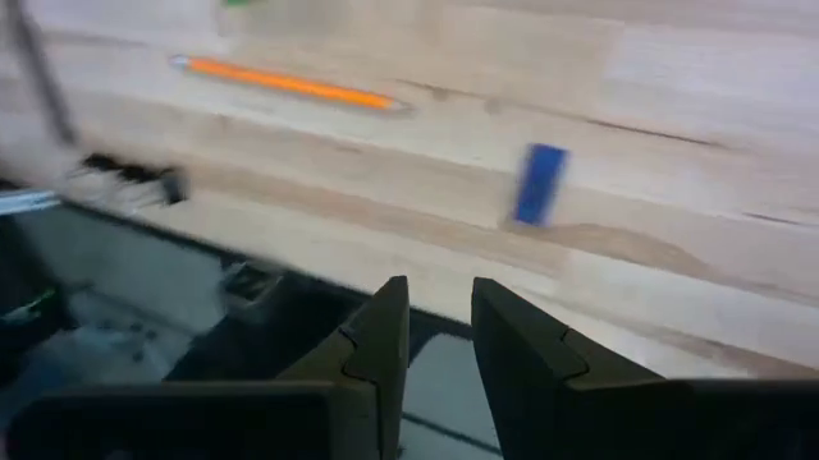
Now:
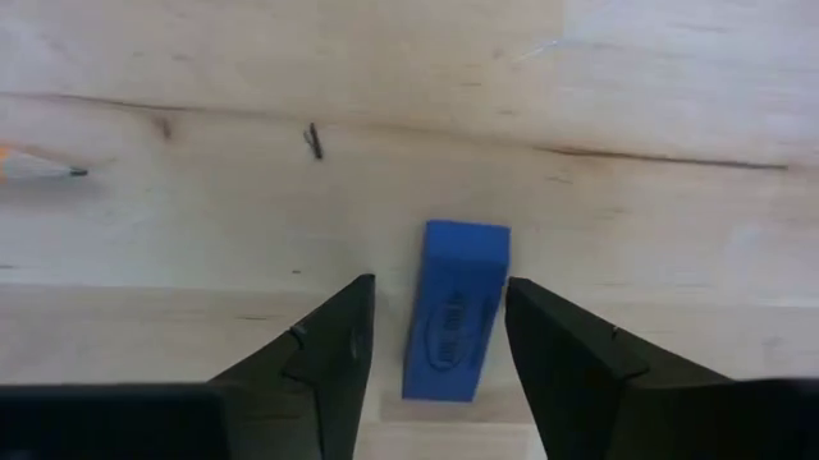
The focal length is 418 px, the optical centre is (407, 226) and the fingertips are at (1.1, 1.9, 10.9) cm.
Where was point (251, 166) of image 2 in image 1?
[469, 115]
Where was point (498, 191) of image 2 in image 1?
[568, 136]
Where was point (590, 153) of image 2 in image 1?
[612, 126]
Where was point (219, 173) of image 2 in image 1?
[458, 116]
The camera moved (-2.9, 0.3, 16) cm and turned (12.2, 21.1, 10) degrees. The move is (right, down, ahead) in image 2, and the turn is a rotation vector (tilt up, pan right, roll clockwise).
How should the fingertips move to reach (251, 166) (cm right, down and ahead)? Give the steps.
In image 1: (469, 115)
Lens distortion: small
Corrected for the turn = (469, 115) rotated by (-12.2, -21.1, -10) degrees = (301, 210)
Disparity in x = 301 - 251 = 50 px
Pixels from centre = 301 - 407 = -106 px
Depth = (focal length * move right - pixels from centre * move ahead) / disparity = (418 * (-2.9) - (-106) * 16) / 50 = (-1212.2 - (-1696)) / 50 = 483.8 / 50 = 9.7 cm
Right of the camera = (x - centre x) * depth / focal length = (251 - 407) * 9.7 / 418 = -3.6 cm
Down from the camera = (y - centre y) * depth / focal length = (166 - 226) * 9.7 / 418 = -1.4 cm
Offset = (right, down, depth) - fingertips = (-3.6, -1.4, 9.7) - (1.1, 1.9, 10.9) = (-4.7, -3.3, -1.2) cm
Between the fingers? no
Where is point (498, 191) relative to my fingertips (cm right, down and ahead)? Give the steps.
In image 1: (568, 136)
Lens distortion: small
Corrected for the turn = (568, 136) rotated by (-12.2, -21.1, -10) degrees = (396, 218)
Disparity in x = 396 - 498 = -102 px
Pixels from centre = 396 - 407 = -11 px
Depth = (focal length * move right - pixels from centre * move ahead) / disparity = (418 * (-2.9) - (-11) * 16) / (-102) = (-1212.2 - (-176)) / (-102) = -1036.2 / (-102) = 10.2 cm
Right of the camera = (x - centre x) * depth / focal length = (498 - 407) * 10.2 / 418 = 2.2 cm
Down from the camera = (y - centre y) * depth / focal length = (191 - 226) * 10.2 / 418 = -0.9 cm
Offset = (right, down, depth) - fingertips = (2.2, -0.9, 10.2) - (1.1, 1.9, 10.9) = (1.1, -2.8, -0.7) cm
Between the fingers? no
